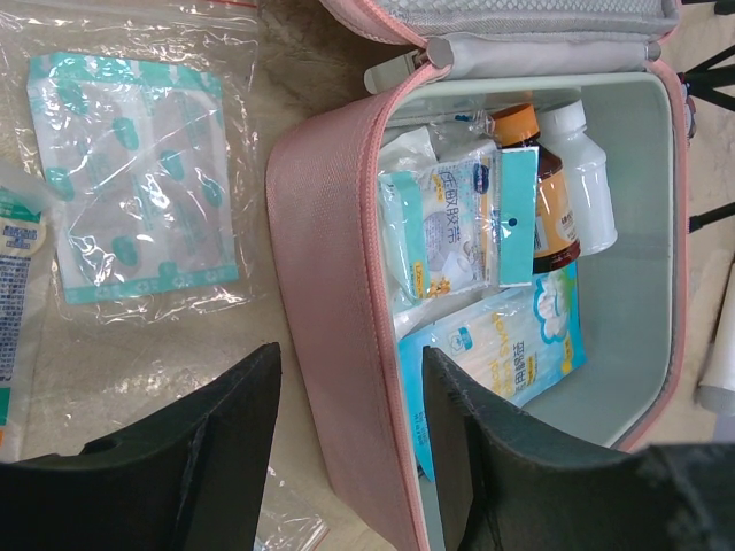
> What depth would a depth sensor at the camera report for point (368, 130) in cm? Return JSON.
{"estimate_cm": 14.4}
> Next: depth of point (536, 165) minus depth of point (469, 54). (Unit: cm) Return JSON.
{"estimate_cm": 7.3}
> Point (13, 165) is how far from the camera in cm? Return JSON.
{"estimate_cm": 14.7}
